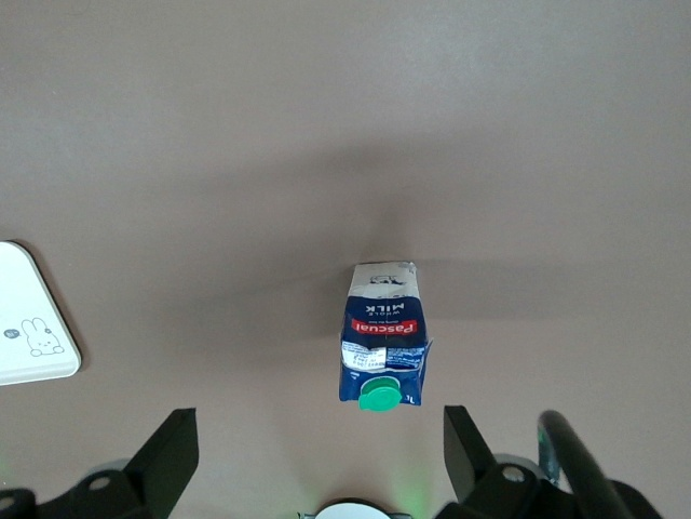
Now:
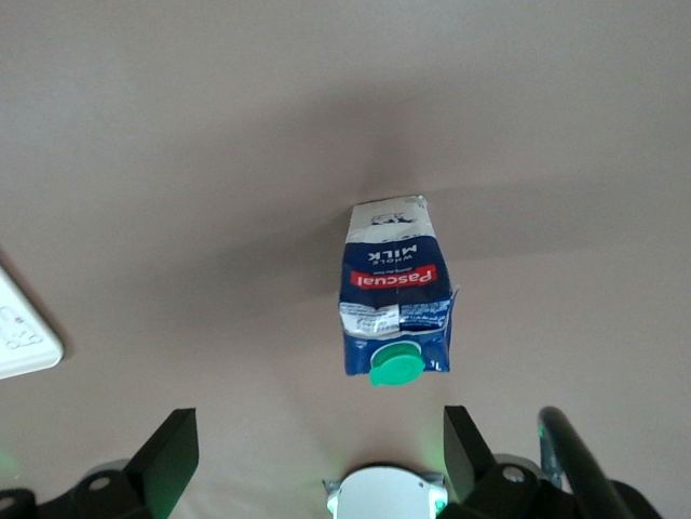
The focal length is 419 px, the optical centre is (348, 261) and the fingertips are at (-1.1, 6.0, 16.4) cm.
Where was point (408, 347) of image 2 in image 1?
[390, 381]
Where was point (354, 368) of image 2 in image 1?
[347, 394]
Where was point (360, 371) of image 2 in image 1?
[351, 398]
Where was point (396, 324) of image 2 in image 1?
[383, 362]
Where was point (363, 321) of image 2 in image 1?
[358, 357]
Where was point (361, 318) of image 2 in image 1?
[357, 354]
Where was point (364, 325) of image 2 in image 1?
[359, 361]
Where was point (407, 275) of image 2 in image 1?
[394, 326]
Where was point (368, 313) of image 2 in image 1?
[363, 351]
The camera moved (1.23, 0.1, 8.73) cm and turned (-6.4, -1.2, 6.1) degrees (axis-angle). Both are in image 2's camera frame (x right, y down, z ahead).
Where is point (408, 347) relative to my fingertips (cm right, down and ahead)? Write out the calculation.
Match in image 1: (390, 381)
Lens distortion: small
Corrected for the turn = (390, 381) rotated by (6.4, 1.2, -6.1) degrees = (408, 327)
Shift in y = 327 - 347 = -20 px
Pixels from centre = 327 - 261 = 66 px
Depth = (focal length * move down - pixels from centre * move ahead) / shift = (419 * 0.1 - 66 * 8.73) / (-20) = (41.9 - 576.18) / (-20) = -534.28 / (-20) = 26.7 cm
Right of the camera = (x - centre x) * depth / focal length = (408 - 348) * 26.7 / 419 = 3.8 cm
Down from the camera = (y - centre y) * depth / focal length = (347 - 261) * 26.7 / 419 = 5.5 cm
Offset = (right, down, depth) - fingertips = (3.8, 5.5, 26.7) - (-1.1, 6.0, 16.4) = (4.9, -0.5, 10.3) cm
Between the fingers? no
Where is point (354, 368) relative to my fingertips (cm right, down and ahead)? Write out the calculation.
Match in image 1: (347, 394)
Lens distortion: small
Corrected for the turn = (347, 394) rotated by (6.4, 1.2, -6.1) degrees = (367, 343)
Shift in y = 343 - 368 = -25 px
Pixels from centre = 343 - 261 = 82 px
Depth = (focal length * move down - pixels from centre * move ahead) / shift = (419 * 0.1 - 82 * 8.73) / (-25) = (41.9 - 715.86) / (-25) = -673.96 / (-25) = 27.0 cm
Right of the camera = (x - centre x) * depth / focal length = (354 - 348) * 27.0 / 419 = 0.4 cm
Down from the camera = (y - centre y) * depth / focal length = (368 - 261) * 27.0 / 419 = 6.9 cm
Offset = (right, down, depth) - fingertips = (0.4, 6.9, 27.0) - (-1.1, 6.0, 16.4) = (1.5, 0.9, 10.6) cm
Between the fingers? no
